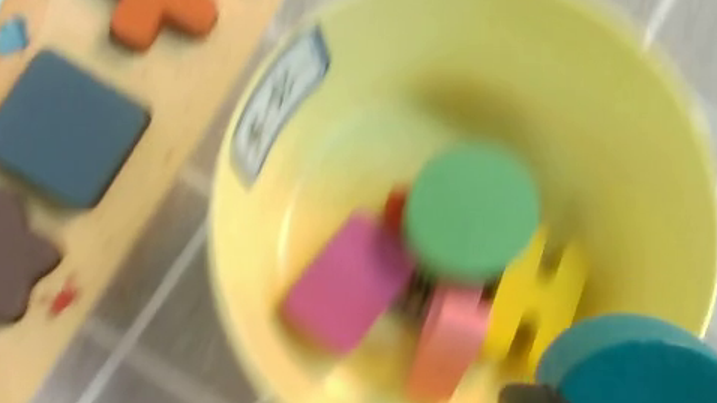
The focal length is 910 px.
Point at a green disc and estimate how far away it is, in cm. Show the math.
Pixel: (471, 210)
Edges: (420, 264), (519, 160)
Apparent size = √((519 − 420)² + (264 − 160)²) = 144 px
Physical size ≈ 3.9 cm
Distance from the camera = focal length × physical size ÷ apparent size = 910 × 3.9 ÷ 144 = 24.6 cm
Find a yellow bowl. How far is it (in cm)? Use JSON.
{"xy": [620, 78], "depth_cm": 24.0}
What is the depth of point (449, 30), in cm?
24.8
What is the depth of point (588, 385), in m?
0.115
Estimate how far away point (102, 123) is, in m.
0.252
